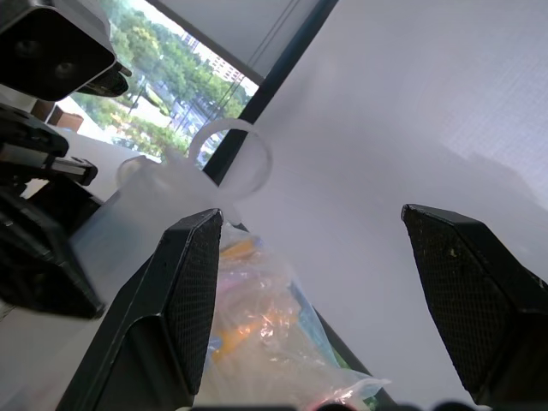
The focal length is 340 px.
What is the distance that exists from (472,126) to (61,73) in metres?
0.655

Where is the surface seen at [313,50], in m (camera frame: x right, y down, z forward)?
(0.105, -0.370, 0.812)

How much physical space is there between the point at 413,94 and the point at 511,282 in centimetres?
68.7

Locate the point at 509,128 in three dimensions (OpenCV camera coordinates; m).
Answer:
(0.408, -0.130, 0.573)

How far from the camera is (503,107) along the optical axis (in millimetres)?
583

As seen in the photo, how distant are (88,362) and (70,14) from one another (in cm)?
11.8

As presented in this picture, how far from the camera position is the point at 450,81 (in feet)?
2.076

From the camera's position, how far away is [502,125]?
22.84 inches

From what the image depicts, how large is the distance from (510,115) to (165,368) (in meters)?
0.693

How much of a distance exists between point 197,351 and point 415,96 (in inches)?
27.77

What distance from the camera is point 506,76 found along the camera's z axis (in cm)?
58.5

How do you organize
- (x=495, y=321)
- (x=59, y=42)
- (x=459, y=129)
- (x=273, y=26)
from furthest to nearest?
(x=273, y=26) > (x=459, y=129) > (x=59, y=42) > (x=495, y=321)

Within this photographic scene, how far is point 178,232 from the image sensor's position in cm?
8.0

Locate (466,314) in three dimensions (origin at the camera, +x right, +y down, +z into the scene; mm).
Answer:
(42, 24, 73)

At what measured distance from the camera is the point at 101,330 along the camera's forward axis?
0.061 meters

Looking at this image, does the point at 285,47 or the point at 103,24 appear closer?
the point at 103,24

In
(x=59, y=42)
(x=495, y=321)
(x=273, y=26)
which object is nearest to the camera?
(x=495, y=321)

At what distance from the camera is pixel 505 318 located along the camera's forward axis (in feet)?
0.202

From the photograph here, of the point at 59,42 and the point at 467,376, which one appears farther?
the point at 59,42

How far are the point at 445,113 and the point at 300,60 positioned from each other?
369mm

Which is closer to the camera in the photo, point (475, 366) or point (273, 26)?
point (475, 366)

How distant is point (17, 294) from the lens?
0.101 meters

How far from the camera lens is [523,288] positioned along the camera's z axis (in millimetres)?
63
